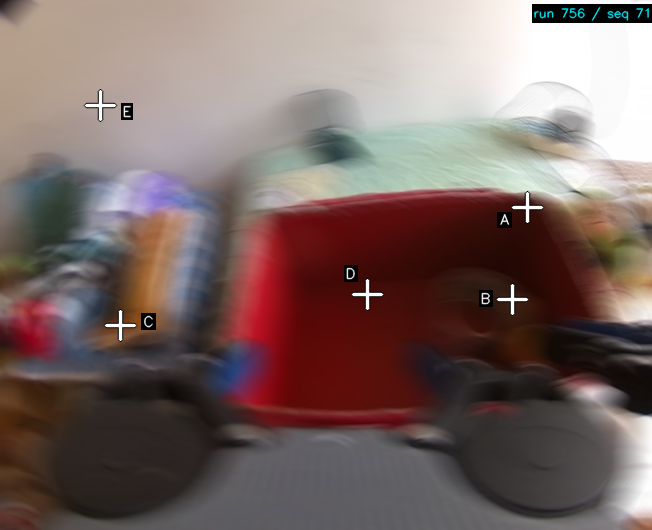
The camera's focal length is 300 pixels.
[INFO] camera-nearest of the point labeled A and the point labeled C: The point labeled A
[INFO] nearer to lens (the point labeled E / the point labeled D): The point labeled D
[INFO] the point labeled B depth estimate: 10.2 in
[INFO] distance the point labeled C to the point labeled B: 19.8 in
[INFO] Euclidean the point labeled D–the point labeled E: 27.3 in
